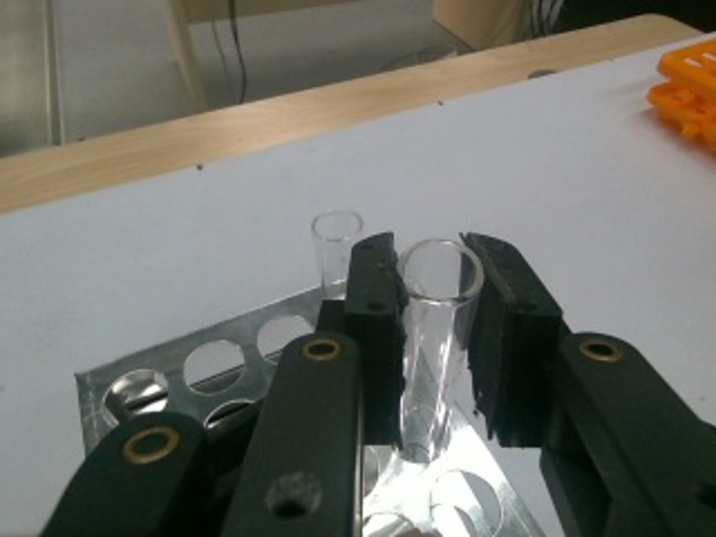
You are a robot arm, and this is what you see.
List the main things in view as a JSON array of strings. ["black gripper jaws", "clear glass tubes", "metal rack with holes", "orange plastic object", "table", "cables"]
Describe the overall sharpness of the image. Slightly soft and grainy
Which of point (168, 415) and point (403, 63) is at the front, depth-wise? point (168, 415)
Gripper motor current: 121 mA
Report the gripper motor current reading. 121 mA
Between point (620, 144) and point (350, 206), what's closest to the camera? point (350, 206)
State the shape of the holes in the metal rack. Round
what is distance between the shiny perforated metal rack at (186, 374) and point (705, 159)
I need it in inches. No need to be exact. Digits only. 15
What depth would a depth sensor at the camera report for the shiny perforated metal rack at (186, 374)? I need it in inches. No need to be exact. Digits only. 6
